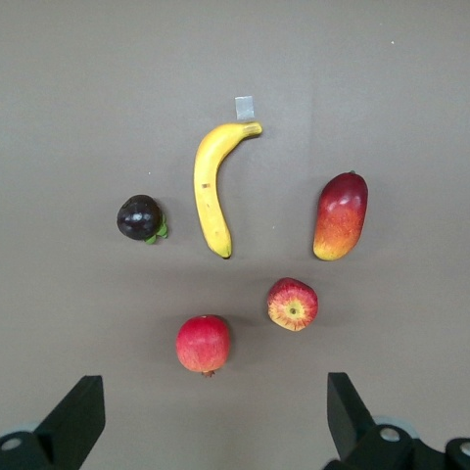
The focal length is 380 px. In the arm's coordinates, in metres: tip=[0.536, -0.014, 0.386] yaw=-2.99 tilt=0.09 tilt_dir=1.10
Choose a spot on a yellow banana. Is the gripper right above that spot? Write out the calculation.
Yellow banana: at (211, 190)
Where the gripper would land: (248, 239)
Offset right in the picture ~ -0.047 m
Offset up in the picture ~ 0.073 m
Picture right, in the arm's axes = (cos(yaw), sin(yaw)) = (cos(-2.99), sin(-2.99)) = (-0.989, -0.151)
Picture up, in the arm's axes = (-sin(yaw), cos(yaw)) = (0.151, -0.989)
Move = offset right * picture right + offset up * picture up = -0.047 * (-0.989, -0.151) + 0.073 * (0.151, -0.989) = (0.058, -0.065) m
Goal = tip + move = (0.536, -0.014) + (0.058, -0.065) = (0.594, -0.079) m
Length of the move = sqrt(0.058**2 + (-0.065)**2) = 0.087 m
Lined up (within 0.02 m)? 0.087 >= 0.02, so no
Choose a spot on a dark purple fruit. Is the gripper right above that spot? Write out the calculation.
Dark purple fruit: at (141, 217)
Where the gripper would land: (248, 239)
Offset right in the picture ~ -0.137 m
Offset up in the picture ~ 0.040 m
Picture right, in the arm's axes = (cos(yaw), sin(yaw)) = (cos(-2.99), sin(-2.99)) = (-0.989, -0.151)
Picture up, in the arm's axes = (-sin(yaw), cos(yaw)) = (0.151, -0.989)
Move = offset right * picture right + offset up * picture up = -0.137 * (-0.989, -0.151) + 0.040 * (0.151, -0.989) = (0.142, -0.019) m
Goal = tip + move = (0.536, -0.014) + (0.142, -0.019) = (0.678, -0.033) m
Length of the move = sqrt(0.142**2 + (-0.019)**2) = 0.143 m
Lined up (within 0.02 m)? 0.143 >= 0.02, so no
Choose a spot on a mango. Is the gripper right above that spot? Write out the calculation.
Mango: at (340, 215)
Where the gripper would land: (248, 239)
Offset right in the picture ~ 0.119 m
Offset up in the picture ~ 0.038 m
Picture right, in the arm's axes = (cos(yaw), sin(yaw)) = (cos(-2.99), sin(-2.99)) = (-0.989, -0.151)
Picture up, in the arm's axes = (-sin(yaw), cos(yaw)) = (0.151, -0.989)
Move = offset right * picture right + offset up * picture up = 0.119 * (-0.989, -0.151) + 0.038 * (0.151, -0.989) = (-0.112, -0.056) m
Goal = tip + move = (0.536, -0.014) + (-0.112, -0.056) = (0.424, -0.070) m
Length of the move = sqrt((-0.112)**2 + (-0.056)**2) = 0.125 m
Lined up (within 0.02 m)? 0.125 >= 0.02, so no
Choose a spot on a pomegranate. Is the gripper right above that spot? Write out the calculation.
Pomegranate: at (205, 343)
Where the gripper would land: (248, 239)
Offset right in the picture ~ -0.058 m
Offset up in the picture ~ -0.131 m
Picture right, in the arm's axes = (cos(yaw), sin(yaw)) = (cos(-2.99), sin(-2.99)) = (-0.989, -0.151)
Picture up, in the arm's axes = (-sin(yaw), cos(yaw)) = (0.151, -0.989)
Move = offset right * picture right + offset up * picture up = -0.058 * (-0.989, -0.151) + (-0.131) * (0.151, -0.989) = (0.038, 0.138) m
Goal = tip + move = (0.536, -0.014) + (0.038, 0.138) = (0.574, 0.124) m
Length of the move = sqrt(0.038**2 + 0.138**2) = 0.143 m
Lined up (within 0.02 m)? 0.143 >= 0.02, so no
